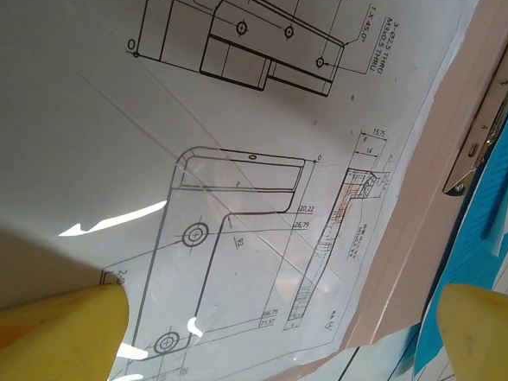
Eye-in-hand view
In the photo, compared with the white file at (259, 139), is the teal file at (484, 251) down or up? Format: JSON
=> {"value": "down"}
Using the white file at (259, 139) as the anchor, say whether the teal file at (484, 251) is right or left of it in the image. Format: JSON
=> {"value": "right"}
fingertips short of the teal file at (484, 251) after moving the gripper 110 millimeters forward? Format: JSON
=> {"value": true}
